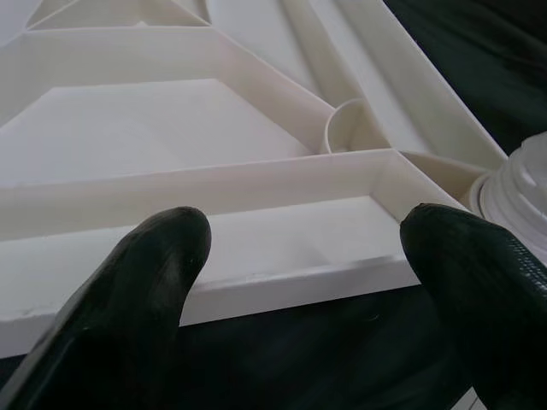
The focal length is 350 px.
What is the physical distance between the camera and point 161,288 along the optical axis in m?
0.071

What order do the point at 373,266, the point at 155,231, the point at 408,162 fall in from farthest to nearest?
the point at 408,162
the point at 373,266
the point at 155,231

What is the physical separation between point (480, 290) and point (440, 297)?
1.6 cm

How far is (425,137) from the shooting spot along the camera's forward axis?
0.192 m

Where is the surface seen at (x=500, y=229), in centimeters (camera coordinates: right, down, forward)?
(4.8, 0.5, 7.5)

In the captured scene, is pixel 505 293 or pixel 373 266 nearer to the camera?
pixel 505 293

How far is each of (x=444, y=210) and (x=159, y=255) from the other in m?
0.071

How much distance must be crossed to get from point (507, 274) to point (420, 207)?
3.7 cm

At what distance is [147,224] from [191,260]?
0.047 ft

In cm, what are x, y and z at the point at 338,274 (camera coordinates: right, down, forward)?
(2.0, 2.3, 11.7)

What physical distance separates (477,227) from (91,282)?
8.0 centimetres

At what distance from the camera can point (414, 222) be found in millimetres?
95

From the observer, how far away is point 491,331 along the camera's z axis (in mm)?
64

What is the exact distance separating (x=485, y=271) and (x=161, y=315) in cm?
6.4

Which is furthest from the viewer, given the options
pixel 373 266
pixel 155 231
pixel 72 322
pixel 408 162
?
pixel 408 162

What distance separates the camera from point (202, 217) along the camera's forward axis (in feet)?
0.328

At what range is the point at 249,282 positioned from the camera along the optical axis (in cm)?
11.4

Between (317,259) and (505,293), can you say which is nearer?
(505,293)

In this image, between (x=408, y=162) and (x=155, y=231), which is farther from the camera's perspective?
(x=408, y=162)

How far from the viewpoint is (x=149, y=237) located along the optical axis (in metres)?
0.075

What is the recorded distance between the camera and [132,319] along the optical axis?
6.1 cm

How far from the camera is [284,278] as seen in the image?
0.378ft

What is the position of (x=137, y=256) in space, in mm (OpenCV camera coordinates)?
(-28, 10, 68)
